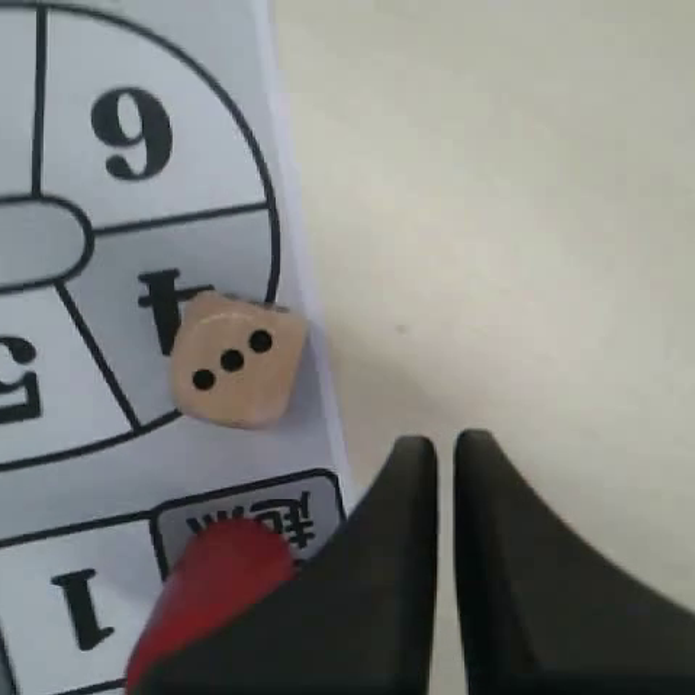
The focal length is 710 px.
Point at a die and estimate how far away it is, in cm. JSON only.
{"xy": [235, 356], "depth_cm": 17.4}
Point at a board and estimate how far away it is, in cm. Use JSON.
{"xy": [122, 160], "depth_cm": 19.3}
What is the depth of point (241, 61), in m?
0.19
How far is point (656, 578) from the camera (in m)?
0.23
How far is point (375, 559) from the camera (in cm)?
7.7
